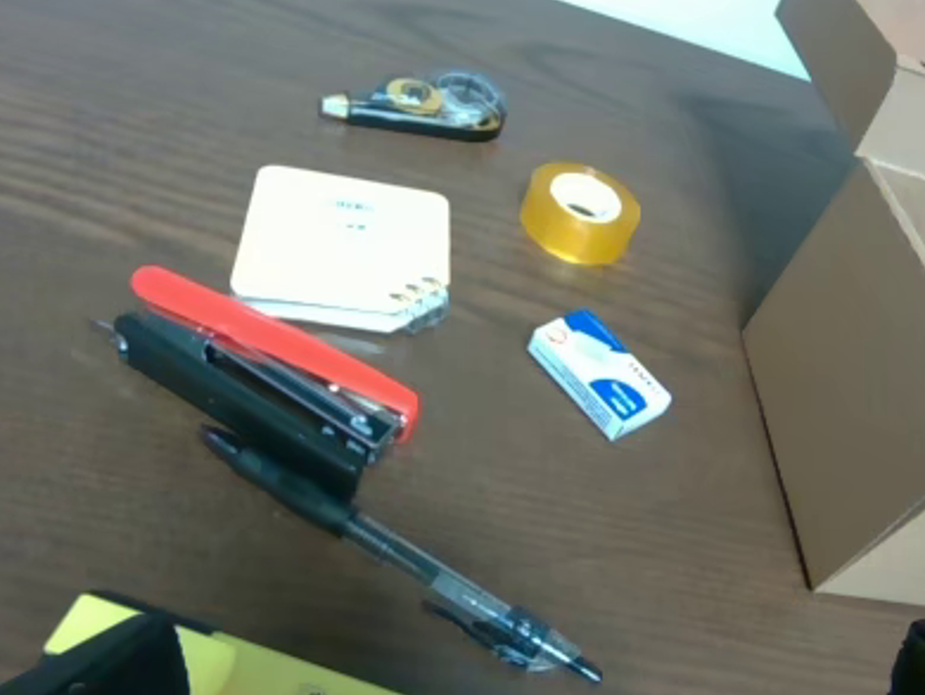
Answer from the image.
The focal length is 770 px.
Could you tell me how far to the left or right the pen located at (518, 636) is from the fingers? I need it in cm. Answer: 0.4 left
In image terms, is the stapler left of the end effector? Answer: Yes.
Is the tape roll located at (582, 212) less than 10cm from where the fingers end? Answer: No.
How far away along the pointing direction is the pen located at (518, 636) from the gripper fingertips? I need it in cm. Leave out the unit. Answer: 10.1
